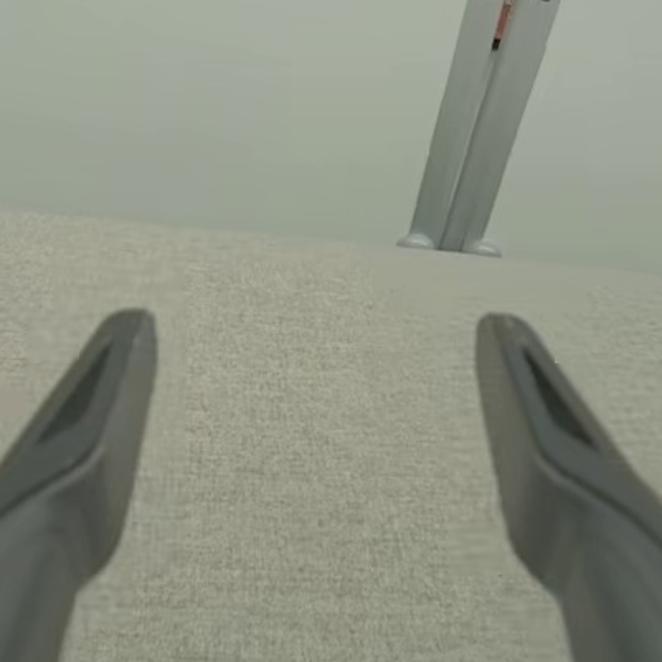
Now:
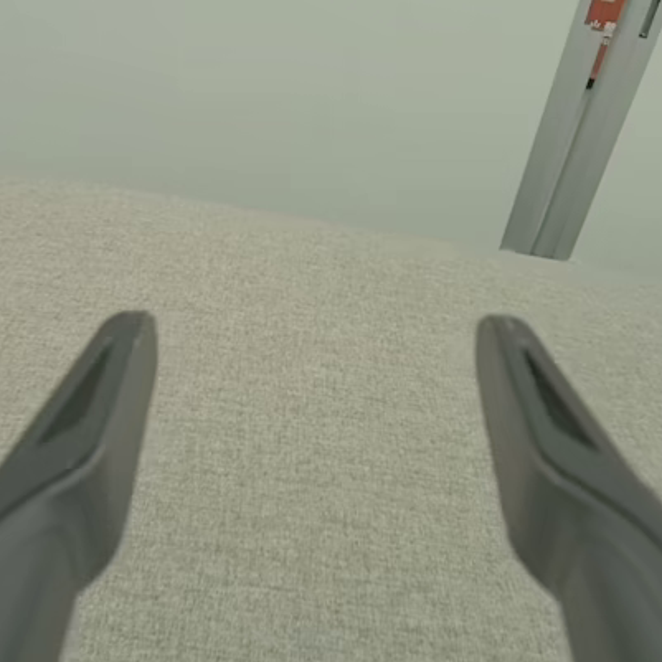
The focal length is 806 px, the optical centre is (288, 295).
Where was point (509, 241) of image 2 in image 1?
[419, 224]
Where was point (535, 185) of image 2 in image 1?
[441, 165]
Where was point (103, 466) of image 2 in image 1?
on the gripper
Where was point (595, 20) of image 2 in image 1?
out of view
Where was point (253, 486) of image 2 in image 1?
[96, 619]
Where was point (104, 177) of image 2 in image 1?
out of view
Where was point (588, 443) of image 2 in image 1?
on the gripper
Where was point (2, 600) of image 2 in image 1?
on the gripper
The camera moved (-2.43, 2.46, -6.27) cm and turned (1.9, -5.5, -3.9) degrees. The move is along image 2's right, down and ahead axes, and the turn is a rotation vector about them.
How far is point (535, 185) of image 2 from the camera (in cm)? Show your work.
Same point in image 1: (441, 165)
Lens distortion: small
Corrected for the turn = (441, 165) rotated by (-1.9, 5.5, 3.9) degrees = (530, 203)
Shift in y = 203 - 185 = 18 px
Pixels from centre = 203 - 295 = -92 px
Depth = (focal length * move down - pixels from centre * move ahead) / shift = (806 * 2.46 - (-92) * (-6.27)) / 18 = (1982.76 - 576.84) / 18 = 1405.92 / 18 = 78.1 cm
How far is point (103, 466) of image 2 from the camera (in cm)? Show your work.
Same point in image 1: it moves with the camera, so can't triangulate
Estimated depth: about 8.3 cm
